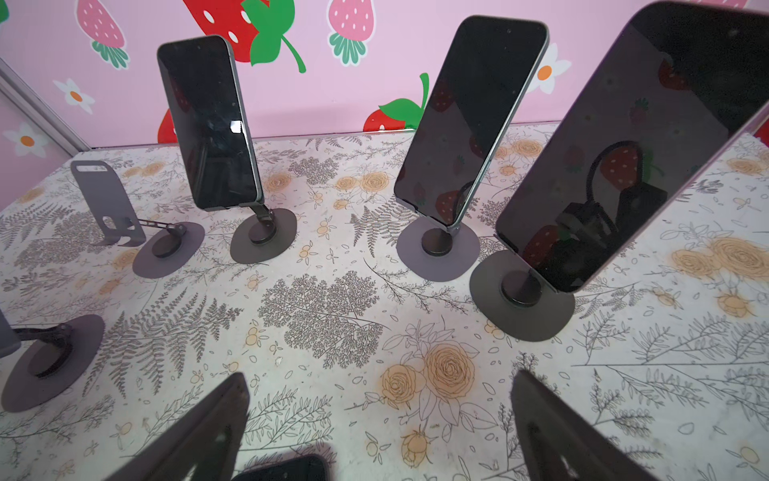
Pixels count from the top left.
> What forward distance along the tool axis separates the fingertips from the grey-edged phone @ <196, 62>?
approximately 23.1 cm
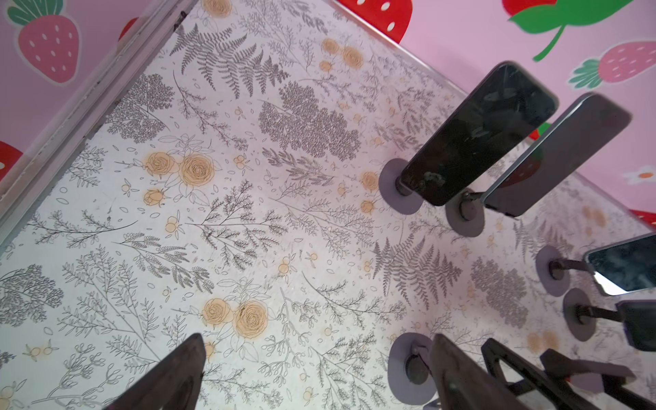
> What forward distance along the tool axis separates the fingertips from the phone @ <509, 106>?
approximately 18.5 cm
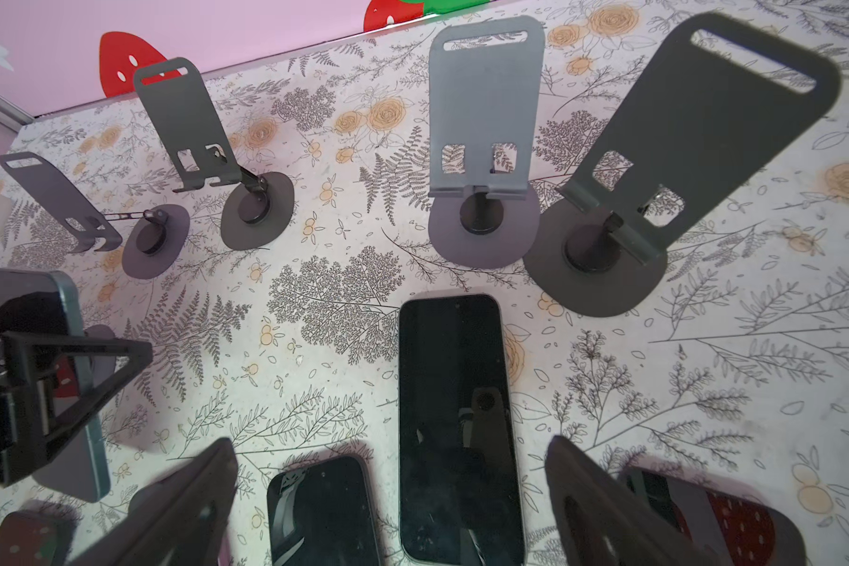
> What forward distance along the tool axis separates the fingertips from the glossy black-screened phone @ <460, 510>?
approximately 4.6 cm
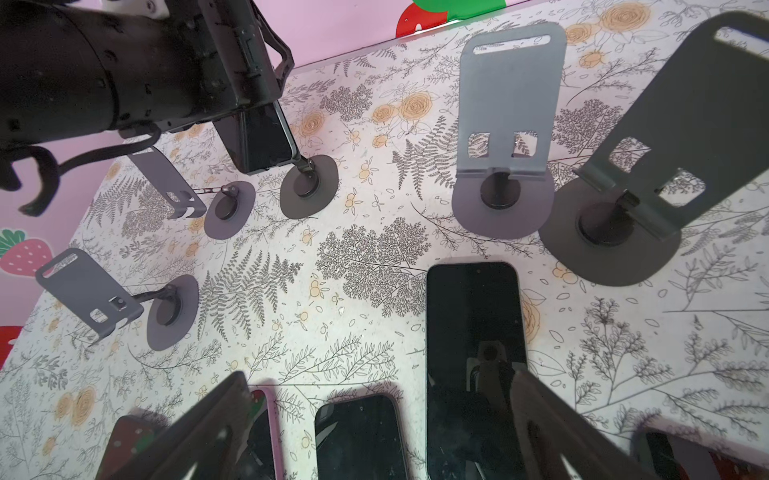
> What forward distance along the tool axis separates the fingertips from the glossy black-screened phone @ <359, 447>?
approximately 5.2 cm
